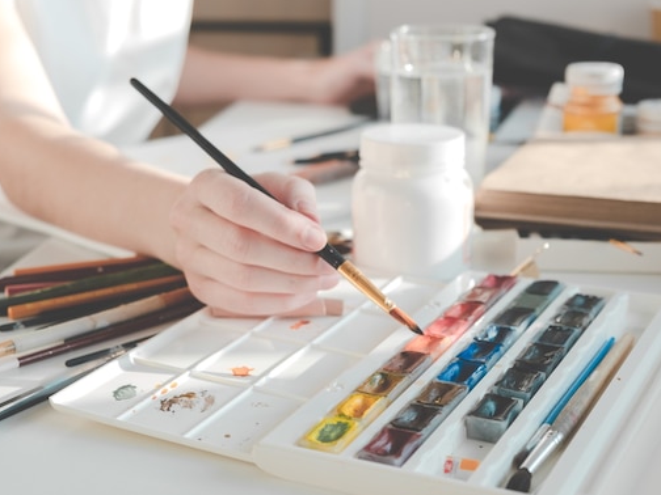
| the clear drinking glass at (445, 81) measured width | 73 mm |
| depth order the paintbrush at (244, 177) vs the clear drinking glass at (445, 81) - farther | The clear drinking glass |
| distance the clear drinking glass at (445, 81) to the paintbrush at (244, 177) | 257 mm |
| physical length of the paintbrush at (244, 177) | 195 mm |
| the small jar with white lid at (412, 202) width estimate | 66 mm |
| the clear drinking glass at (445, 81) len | 107 mm |
